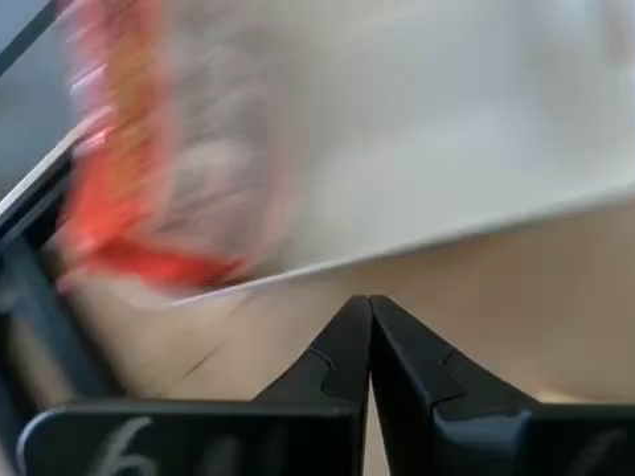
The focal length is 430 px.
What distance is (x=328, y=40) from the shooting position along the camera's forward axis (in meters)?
0.236

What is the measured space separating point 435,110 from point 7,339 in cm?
28.2

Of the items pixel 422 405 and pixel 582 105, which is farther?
pixel 582 105

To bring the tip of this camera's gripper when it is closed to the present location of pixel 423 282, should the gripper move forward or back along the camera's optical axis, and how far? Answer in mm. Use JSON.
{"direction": "forward", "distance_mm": 98}

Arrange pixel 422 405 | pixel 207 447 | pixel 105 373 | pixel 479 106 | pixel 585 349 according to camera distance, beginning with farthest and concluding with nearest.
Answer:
pixel 105 373 → pixel 479 106 → pixel 585 349 → pixel 422 405 → pixel 207 447

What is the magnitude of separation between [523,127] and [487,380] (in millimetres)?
175

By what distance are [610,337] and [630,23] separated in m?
0.148

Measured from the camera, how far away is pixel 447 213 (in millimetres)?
208

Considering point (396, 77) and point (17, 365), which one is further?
point (17, 365)

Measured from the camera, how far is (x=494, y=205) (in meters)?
0.202

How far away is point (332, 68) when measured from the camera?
0.766ft

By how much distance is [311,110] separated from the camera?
233mm

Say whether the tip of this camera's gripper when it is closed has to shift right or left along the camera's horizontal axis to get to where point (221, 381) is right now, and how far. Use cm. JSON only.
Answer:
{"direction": "left", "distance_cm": 6.5}

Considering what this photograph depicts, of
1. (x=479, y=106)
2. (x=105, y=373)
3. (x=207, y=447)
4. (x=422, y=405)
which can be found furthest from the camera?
(x=105, y=373)

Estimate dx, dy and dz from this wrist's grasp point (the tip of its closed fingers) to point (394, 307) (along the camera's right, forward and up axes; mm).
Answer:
(3, -12, 4)

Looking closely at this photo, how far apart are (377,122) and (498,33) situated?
74mm

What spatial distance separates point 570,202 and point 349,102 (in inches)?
4.72

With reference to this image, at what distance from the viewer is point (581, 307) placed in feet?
0.612

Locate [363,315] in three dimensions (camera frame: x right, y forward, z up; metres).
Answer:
(0.010, 0.090, -0.016)

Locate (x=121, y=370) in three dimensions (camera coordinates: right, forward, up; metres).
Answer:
(-0.111, 0.244, -0.075)

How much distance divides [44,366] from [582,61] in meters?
0.334

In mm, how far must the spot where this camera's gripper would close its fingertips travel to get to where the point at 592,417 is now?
75

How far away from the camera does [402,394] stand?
2.85 inches

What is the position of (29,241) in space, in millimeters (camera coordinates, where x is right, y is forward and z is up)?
(-174, 263, -2)

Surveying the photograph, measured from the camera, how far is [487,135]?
0.207m

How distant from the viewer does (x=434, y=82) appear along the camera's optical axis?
0.218 m
